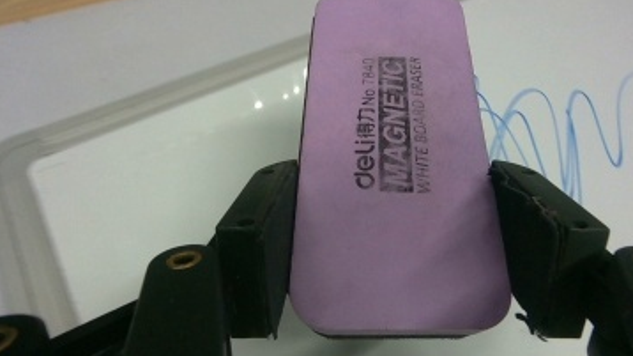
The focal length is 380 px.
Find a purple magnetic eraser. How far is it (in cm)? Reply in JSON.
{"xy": [400, 275], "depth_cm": 7.8}
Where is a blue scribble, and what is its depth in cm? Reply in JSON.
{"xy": [515, 114], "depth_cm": 21.3}
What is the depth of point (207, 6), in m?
0.255
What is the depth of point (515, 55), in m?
0.243
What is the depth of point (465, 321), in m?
0.077
